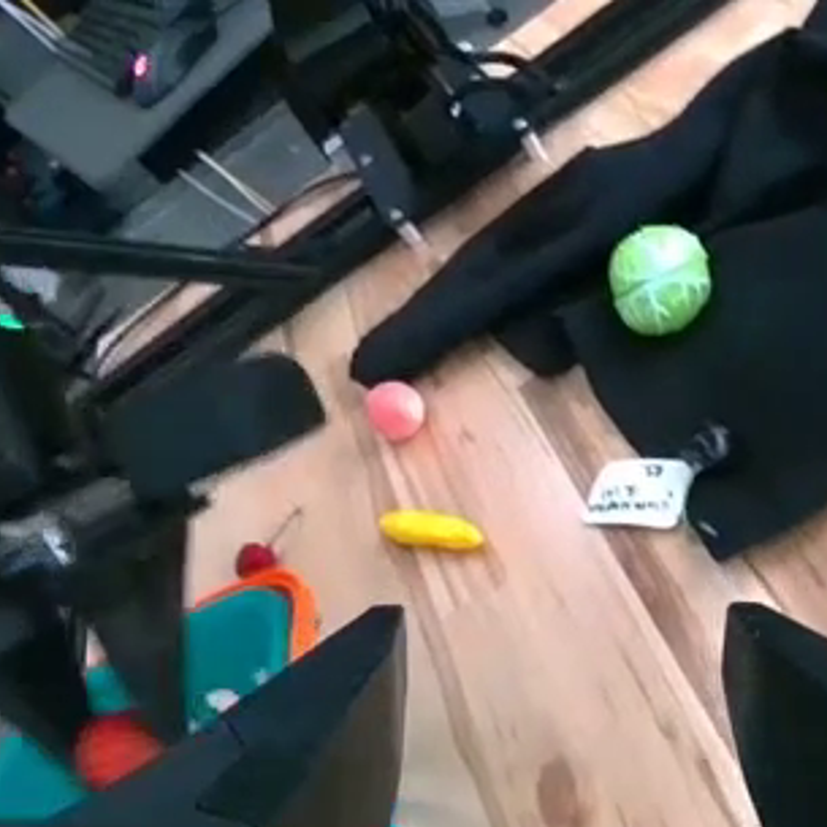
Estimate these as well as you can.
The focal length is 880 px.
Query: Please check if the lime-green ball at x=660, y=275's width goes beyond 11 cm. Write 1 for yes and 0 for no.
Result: 0
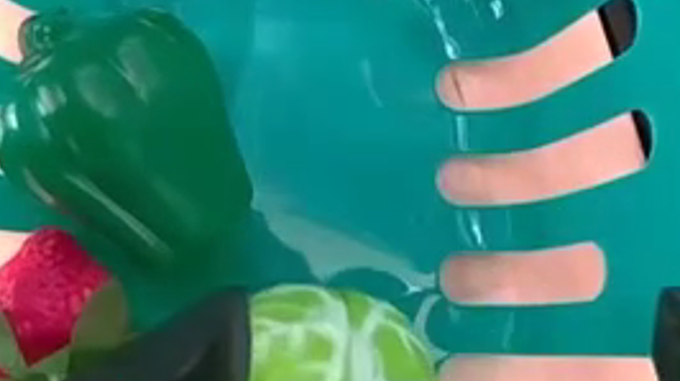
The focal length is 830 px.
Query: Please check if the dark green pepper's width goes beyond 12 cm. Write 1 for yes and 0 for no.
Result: 0
